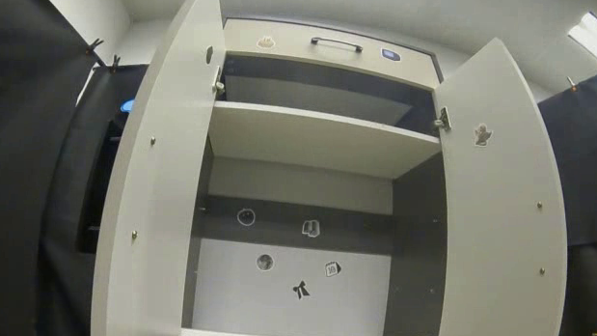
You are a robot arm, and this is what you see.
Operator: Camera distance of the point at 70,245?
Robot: 67.7 centimeters, roughly.
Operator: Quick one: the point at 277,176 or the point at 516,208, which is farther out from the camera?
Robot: The point at 277,176 is deeper.
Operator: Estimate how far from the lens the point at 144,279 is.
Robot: 23.7 centimeters or so.
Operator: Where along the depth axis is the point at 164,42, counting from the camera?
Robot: 27.0 centimeters from the camera.
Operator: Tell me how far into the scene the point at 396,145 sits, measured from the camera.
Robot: The point at 396,145 sits about 60.2 centimeters away.
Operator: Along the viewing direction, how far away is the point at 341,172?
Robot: Somewhere near 75.4 centimeters.
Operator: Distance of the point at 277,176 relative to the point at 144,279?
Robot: That's roughly 50.2 centimeters.
